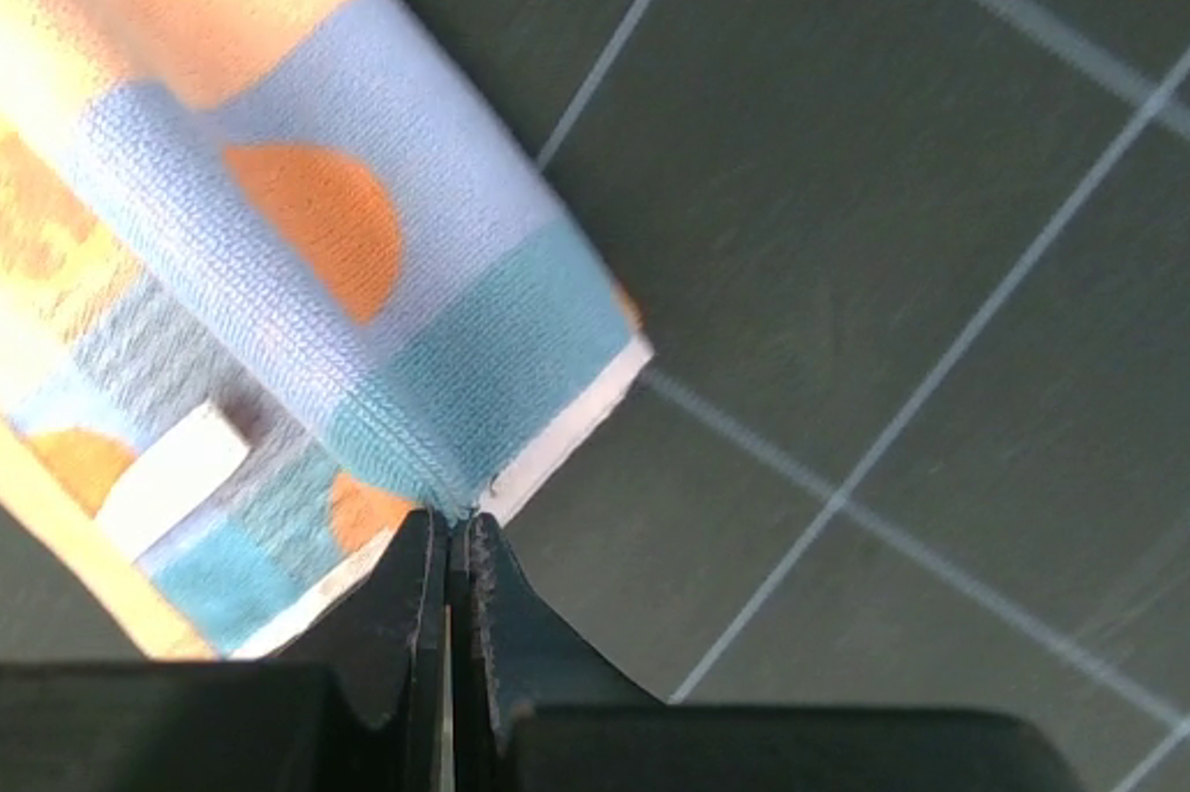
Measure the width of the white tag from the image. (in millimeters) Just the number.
18

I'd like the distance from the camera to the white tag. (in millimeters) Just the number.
220

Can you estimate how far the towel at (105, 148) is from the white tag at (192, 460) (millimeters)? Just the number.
92

